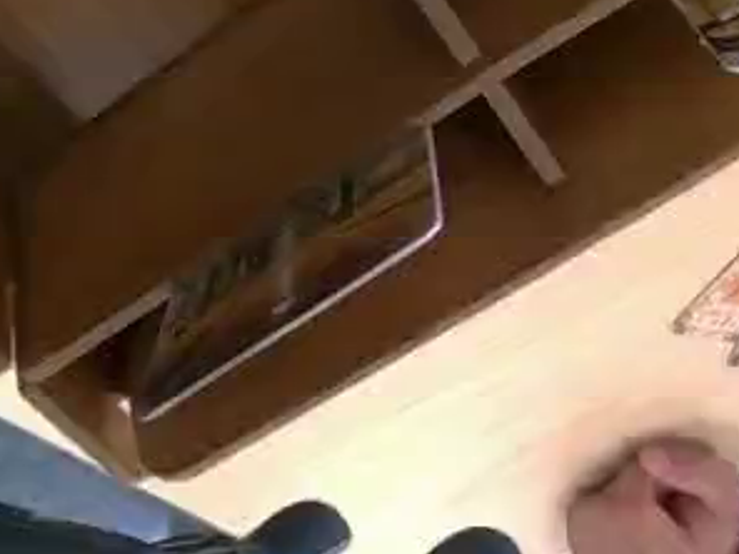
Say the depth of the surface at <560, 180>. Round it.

Around 19 centimeters.

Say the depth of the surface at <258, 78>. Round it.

Around 22 centimeters.

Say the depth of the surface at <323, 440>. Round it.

Around 48 centimeters.

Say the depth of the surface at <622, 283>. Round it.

Around 45 centimeters.

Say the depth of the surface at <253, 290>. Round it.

Around 17 centimeters.

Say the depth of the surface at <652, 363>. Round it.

Around 51 centimeters.

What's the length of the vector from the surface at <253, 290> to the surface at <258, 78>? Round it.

Straight line: 6 centimeters.

